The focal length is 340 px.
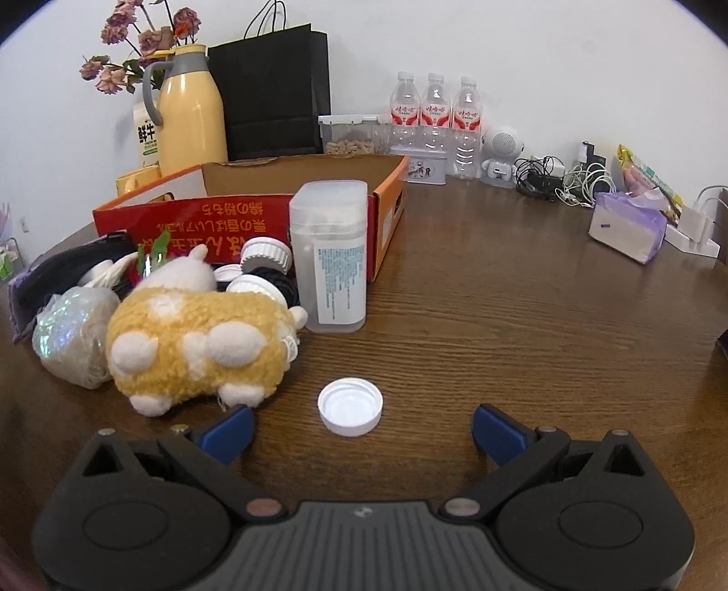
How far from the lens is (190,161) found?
1.626 feet

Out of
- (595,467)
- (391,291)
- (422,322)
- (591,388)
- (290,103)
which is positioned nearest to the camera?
(595,467)

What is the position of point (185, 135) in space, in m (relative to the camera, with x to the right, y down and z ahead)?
(-0.318, -0.341, 0.465)

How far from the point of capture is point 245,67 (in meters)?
0.497

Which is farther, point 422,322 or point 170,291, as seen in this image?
point 422,322

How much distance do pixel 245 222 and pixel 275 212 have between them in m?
0.030

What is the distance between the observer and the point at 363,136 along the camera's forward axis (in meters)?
0.536

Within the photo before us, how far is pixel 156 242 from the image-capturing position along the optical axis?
0.228 m

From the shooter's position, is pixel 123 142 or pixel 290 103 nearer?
pixel 290 103

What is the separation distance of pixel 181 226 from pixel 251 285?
0.135 m

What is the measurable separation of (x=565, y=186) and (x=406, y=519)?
724 millimetres

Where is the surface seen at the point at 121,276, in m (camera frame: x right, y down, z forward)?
(-0.197, -0.042, 0.220)

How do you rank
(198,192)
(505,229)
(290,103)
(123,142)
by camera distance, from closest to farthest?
(505,229), (198,192), (290,103), (123,142)

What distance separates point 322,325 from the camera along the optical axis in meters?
0.209

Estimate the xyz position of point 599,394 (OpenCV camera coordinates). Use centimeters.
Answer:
(14.0, 4.0, 16.5)

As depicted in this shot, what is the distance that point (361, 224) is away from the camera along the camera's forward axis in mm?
173

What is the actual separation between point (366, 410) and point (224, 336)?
71 mm

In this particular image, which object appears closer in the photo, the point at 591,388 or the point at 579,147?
the point at 591,388

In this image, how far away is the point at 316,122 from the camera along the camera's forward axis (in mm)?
553

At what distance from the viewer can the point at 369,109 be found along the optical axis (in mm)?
613

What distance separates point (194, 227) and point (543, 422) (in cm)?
29.6

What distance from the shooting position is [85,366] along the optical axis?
0.144 m

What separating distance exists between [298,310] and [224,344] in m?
0.052
